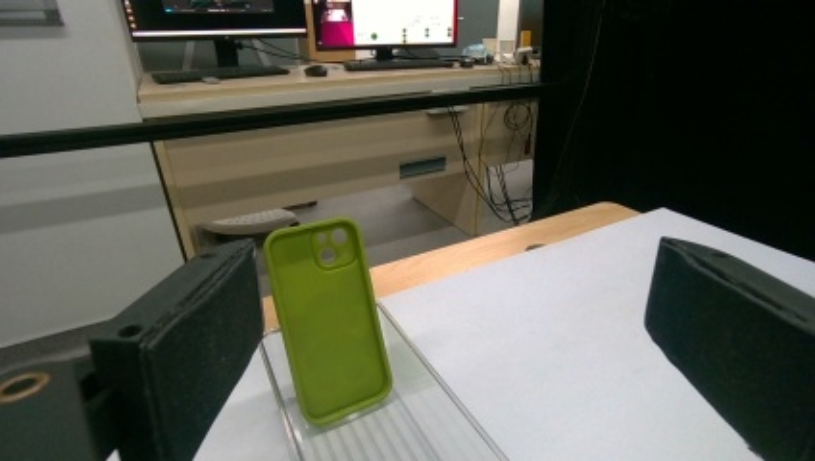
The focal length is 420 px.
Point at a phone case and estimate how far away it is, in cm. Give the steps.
Position in the image: (312, 252)
Edges: (308, 225), (348, 413)
Size in the image = √((348 - 308)² + (413 - 225)²) = 192 px
Physical size ≈ 15.4 cm
Depth = focal length × physical size / size in the image = 420 × 15.4 / 192 = 33.7 cm
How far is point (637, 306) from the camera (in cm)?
45.7
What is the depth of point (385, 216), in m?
2.19
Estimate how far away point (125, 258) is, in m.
1.28
